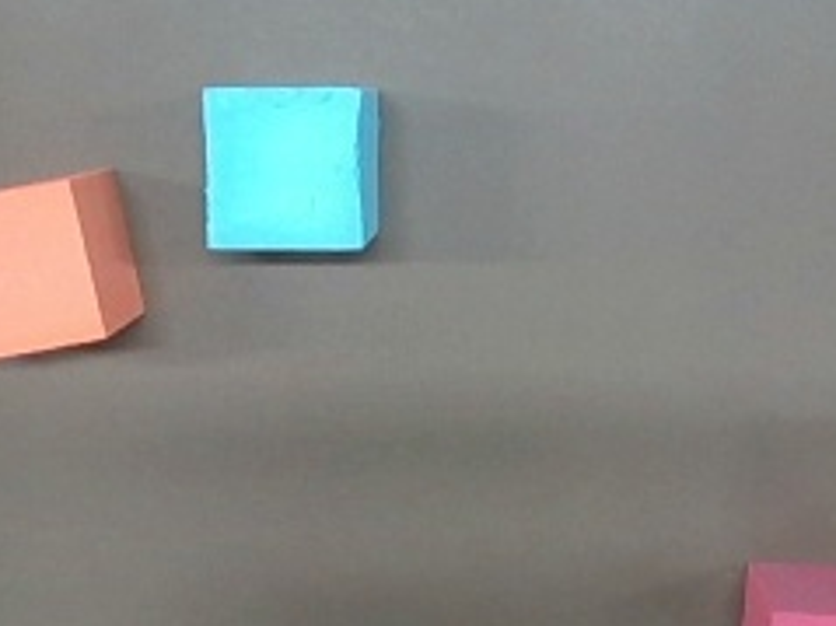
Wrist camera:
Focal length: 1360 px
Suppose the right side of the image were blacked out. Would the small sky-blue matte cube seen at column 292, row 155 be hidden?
no

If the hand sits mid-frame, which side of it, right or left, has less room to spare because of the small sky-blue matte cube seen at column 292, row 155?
left

